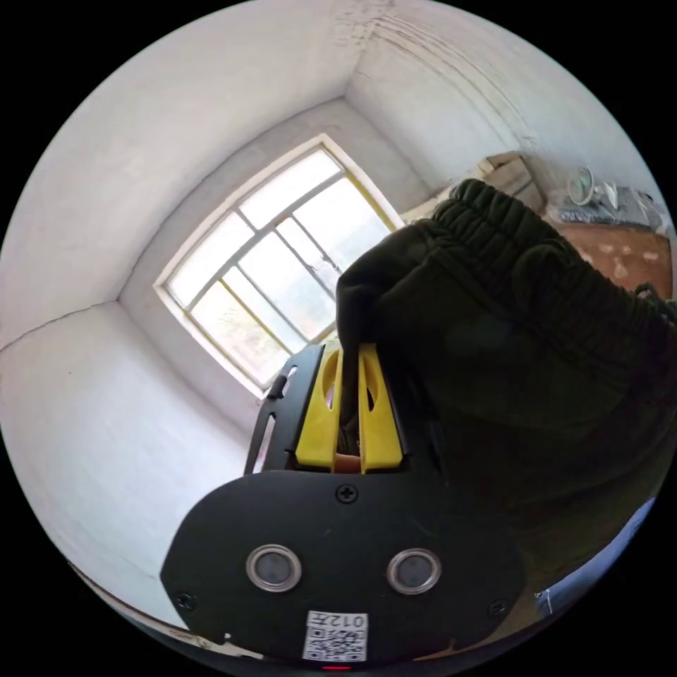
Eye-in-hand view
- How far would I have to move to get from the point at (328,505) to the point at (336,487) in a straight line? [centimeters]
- Around 0.6cm
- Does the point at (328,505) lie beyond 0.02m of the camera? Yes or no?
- Yes
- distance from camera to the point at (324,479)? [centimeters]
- Around 5.0cm
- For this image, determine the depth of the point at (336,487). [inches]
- Around 1.9in
